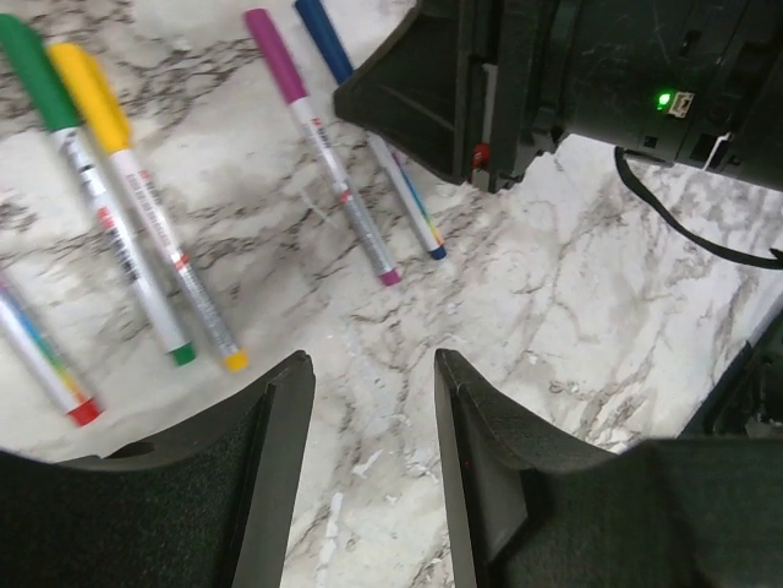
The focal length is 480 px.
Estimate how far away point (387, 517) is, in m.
0.254
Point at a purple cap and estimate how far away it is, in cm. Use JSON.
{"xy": [259, 23], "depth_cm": 21.3}
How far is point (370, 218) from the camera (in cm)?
24.2
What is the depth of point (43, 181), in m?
0.181
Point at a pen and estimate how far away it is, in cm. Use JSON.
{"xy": [80, 72], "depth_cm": 17.8}
